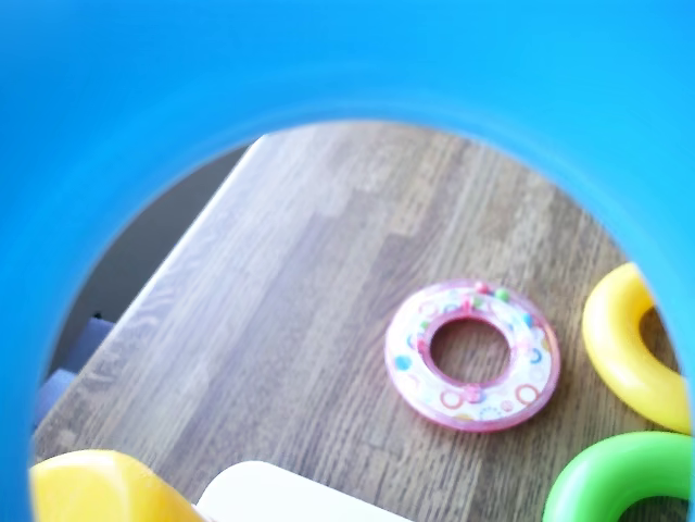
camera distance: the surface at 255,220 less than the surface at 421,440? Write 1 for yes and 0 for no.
0
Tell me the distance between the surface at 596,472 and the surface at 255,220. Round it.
10 inches
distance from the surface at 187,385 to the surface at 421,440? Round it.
5 inches
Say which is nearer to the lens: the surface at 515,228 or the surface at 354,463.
the surface at 354,463
